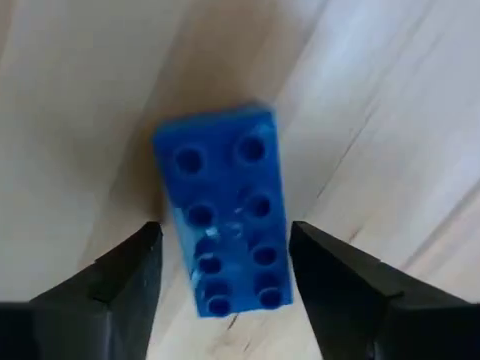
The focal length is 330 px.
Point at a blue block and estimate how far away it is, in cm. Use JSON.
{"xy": [216, 146], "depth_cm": 8.8}
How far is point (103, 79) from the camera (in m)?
0.10
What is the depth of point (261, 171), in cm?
9.1
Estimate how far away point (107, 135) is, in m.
0.10
